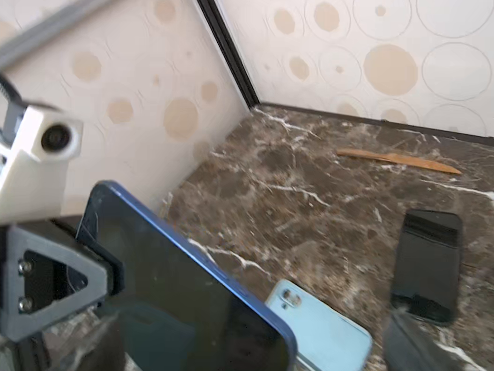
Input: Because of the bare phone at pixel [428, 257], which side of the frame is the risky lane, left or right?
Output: Right
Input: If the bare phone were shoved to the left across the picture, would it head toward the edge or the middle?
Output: The middle
